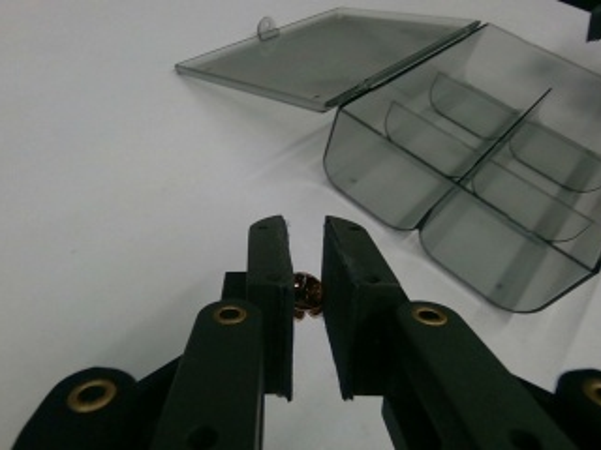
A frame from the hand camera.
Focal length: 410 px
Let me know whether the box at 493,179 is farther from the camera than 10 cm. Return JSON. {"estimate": true}
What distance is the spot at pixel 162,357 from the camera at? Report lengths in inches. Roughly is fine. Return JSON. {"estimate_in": 6}
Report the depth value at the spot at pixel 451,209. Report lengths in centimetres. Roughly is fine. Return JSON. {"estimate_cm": 18}
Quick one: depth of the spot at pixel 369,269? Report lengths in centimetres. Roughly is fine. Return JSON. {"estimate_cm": 8}
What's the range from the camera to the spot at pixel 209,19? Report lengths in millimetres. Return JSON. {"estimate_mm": 321}
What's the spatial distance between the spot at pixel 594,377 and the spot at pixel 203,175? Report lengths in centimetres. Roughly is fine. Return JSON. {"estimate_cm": 18}
